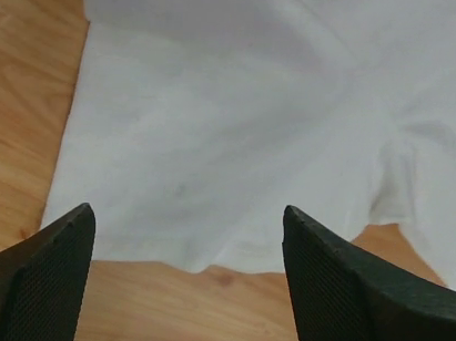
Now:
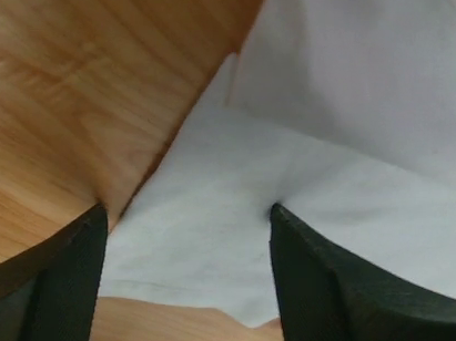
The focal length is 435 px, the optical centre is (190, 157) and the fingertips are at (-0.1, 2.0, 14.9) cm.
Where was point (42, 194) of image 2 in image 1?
out of view
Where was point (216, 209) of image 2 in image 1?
[130, 140]
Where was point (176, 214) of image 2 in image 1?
[98, 151]
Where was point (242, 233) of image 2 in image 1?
[158, 163]
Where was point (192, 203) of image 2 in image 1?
[108, 136]
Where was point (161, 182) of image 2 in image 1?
[78, 120]
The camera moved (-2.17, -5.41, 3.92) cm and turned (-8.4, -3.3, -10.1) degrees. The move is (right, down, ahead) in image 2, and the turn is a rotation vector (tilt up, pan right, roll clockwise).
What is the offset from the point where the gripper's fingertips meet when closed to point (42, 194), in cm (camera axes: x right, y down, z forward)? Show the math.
Match in image 1: out of view, so can't triangulate
Depth ≈ 14.0 cm
Right of the camera = (x - centre x) * depth / focal length = (42 - 190) * 14.0 / 435 = -4.8 cm
Down from the camera = (y - centre y) * depth / focal length = (194 - 157) * 14.0 / 435 = 1.2 cm
Offset = (right, down, depth) - fingertips = (-4.8, 1.2, 14.0) - (-0.1, 2.0, 14.9) = (-4.7, -0.8, -0.9) cm
Between the fingers? maybe
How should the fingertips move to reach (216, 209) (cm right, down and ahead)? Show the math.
Match in image 1: (130, 140)
Lens distortion: small
Corrected for the turn = (130, 140) rotated by (8.4, 3.3, 10.1) degrees = (164, 68)
Parallax in y = 68 - 209 = -141 px
Pixels from centre = 68 - 157 = -89 px
Depth = (focal length * move down - pixels from centre * move ahead) / parallax = (435 * (-5.41) - (-89) * 3.92) / (-141) = (-2353.35 - (-348.88)) / (-141) = -2004.47 / (-141) = 14.2 cm
Right of the camera = (x - centre x) * depth / focal length = (216 - 190) * 14.2 / 435 = 0.8 cm
Down from the camera = (y - centre y) * depth / focal length = (209 - 157) * 14.2 / 435 = 1.7 cm
Offset = (right, down, depth) - fingertips = (0.8, 1.7, 14.2) - (-0.1, 2.0, 14.9) = (0.9, -0.3, -0.7) cm
Between the fingers? yes
